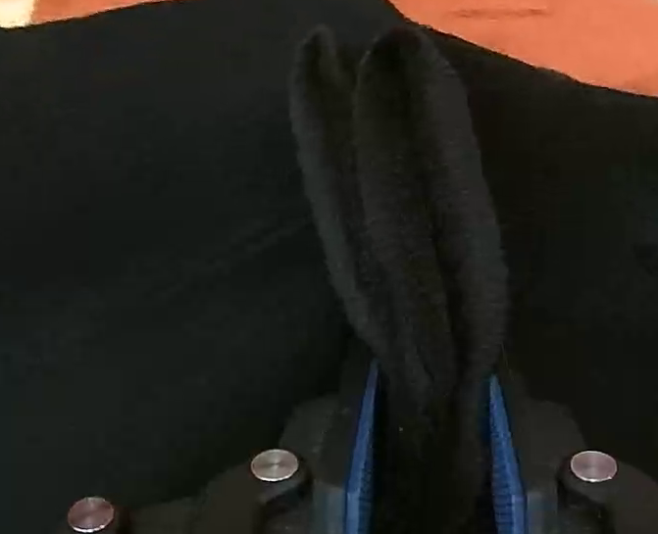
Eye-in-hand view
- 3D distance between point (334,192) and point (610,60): 15.2 centimetres
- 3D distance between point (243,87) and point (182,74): 1.6 centimetres
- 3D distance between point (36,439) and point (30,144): 6.8 centimetres
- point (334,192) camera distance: 11.4 centimetres
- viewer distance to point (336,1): 15.3 centimetres
